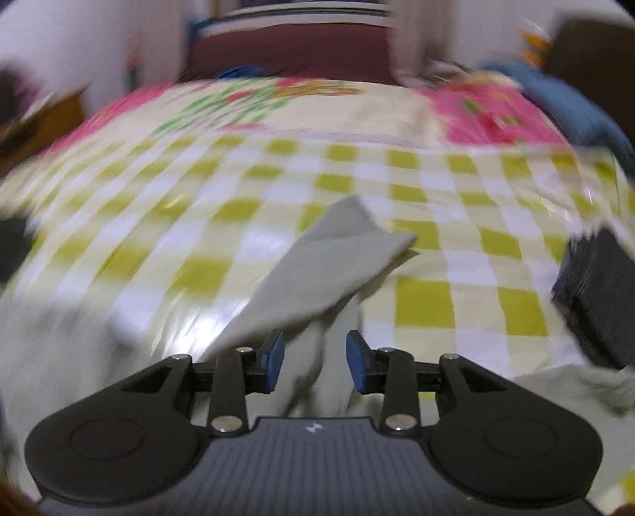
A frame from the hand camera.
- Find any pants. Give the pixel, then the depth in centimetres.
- column 337, row 258, 28.9 centimetres
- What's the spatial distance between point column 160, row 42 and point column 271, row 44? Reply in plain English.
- Point column 160, row 42 and point column 271, row 44 sit about 93.8 centimetres from each other.
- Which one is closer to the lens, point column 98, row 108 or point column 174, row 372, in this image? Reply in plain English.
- The nearer to the camera, of point column 98, row 108 and point column 174, row 372, is point column 174, row 372.
